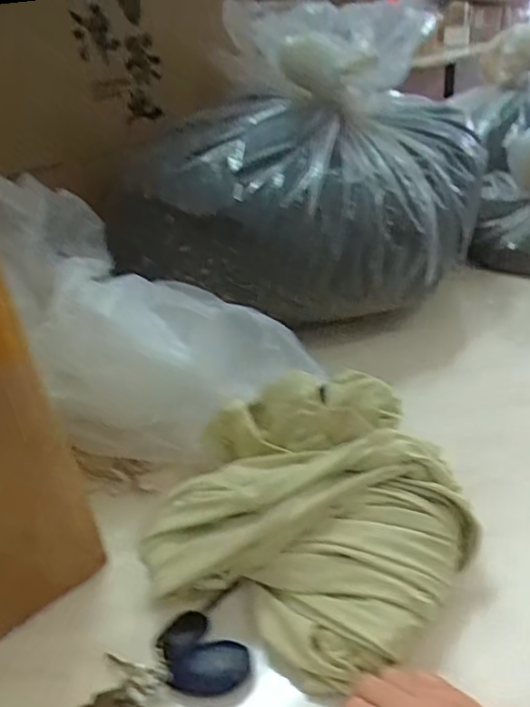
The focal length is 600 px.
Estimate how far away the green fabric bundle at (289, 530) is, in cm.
46.7
